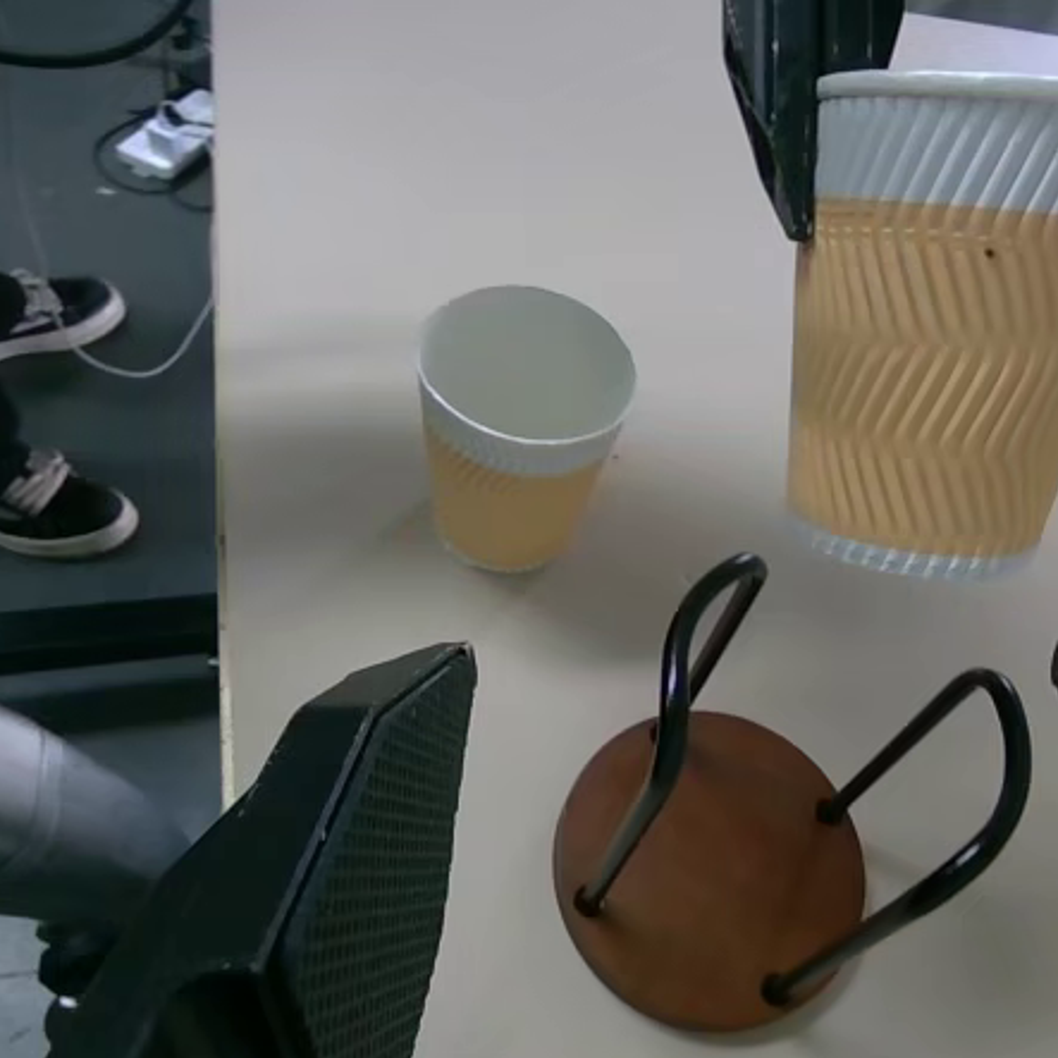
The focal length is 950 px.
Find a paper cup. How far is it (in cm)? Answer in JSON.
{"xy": [526, 376], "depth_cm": 34.1}
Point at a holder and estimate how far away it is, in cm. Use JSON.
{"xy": [712, 908], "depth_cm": 30.0}
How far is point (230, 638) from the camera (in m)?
0.321
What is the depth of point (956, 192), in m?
0.157
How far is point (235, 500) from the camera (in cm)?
35.1
